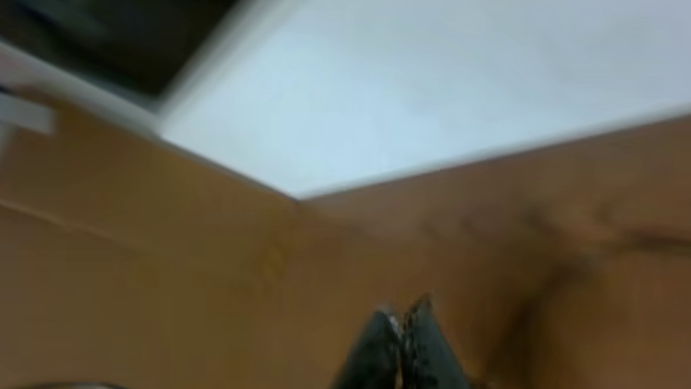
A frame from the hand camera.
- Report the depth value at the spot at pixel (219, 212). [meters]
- I'd estimate 1.106m.
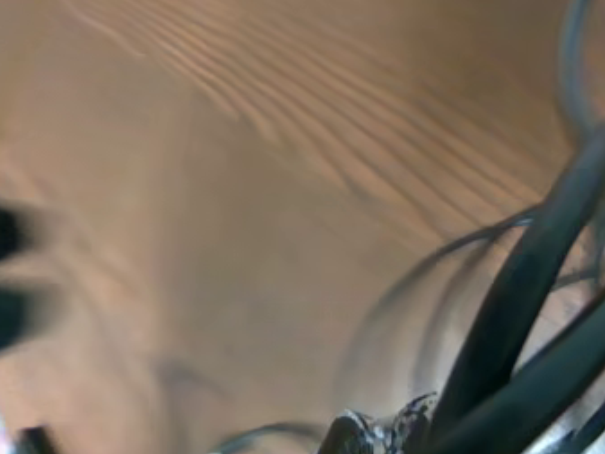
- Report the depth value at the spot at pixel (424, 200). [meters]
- I'd estimate 0.351m.
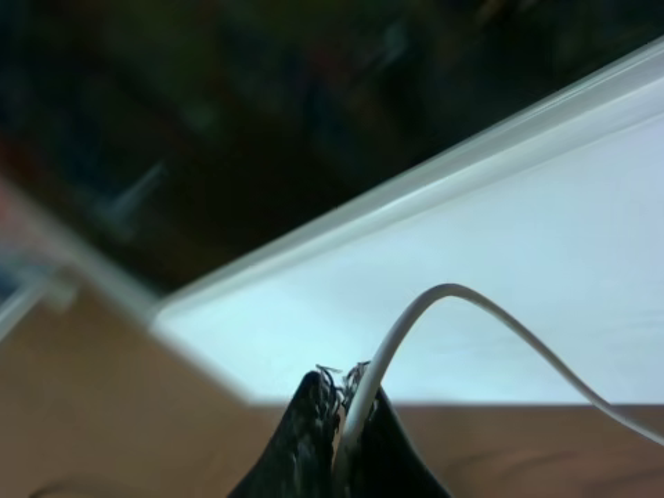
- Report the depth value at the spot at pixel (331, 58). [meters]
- I'd estimate 0.958m.
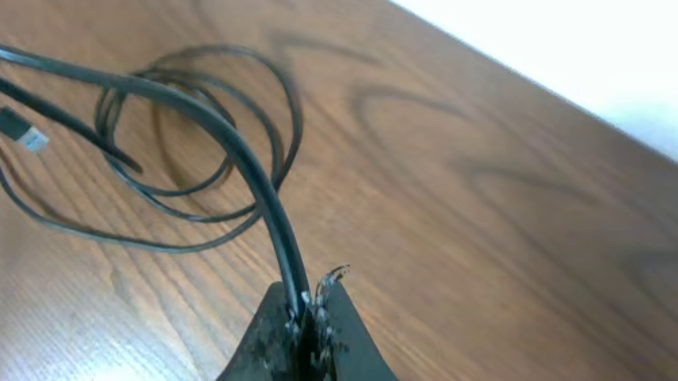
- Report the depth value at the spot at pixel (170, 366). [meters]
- I'd estimate 0.310m.
